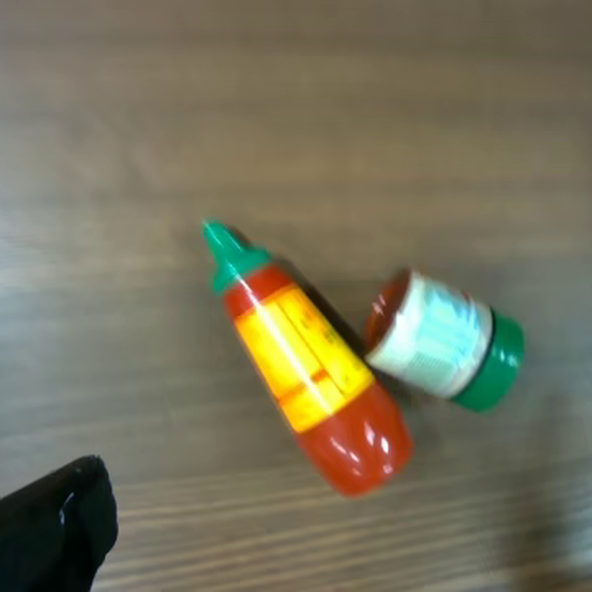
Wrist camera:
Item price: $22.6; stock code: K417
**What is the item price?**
The item price is $22.6.

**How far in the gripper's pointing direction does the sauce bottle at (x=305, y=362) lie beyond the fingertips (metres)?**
That'd be 0.181 m.

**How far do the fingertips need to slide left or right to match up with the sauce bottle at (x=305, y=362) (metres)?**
0.037 m left to line up with the sauce bottle at (x=305, y=362).

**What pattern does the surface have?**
The surface has a streaky wood-grain pattern.

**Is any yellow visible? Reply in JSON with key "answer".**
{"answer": "yes"}

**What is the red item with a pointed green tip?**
It is a squeeze bottle that looks like a sauce bottle.

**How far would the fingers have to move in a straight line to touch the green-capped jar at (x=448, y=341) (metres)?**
Distance is 0.216 m.

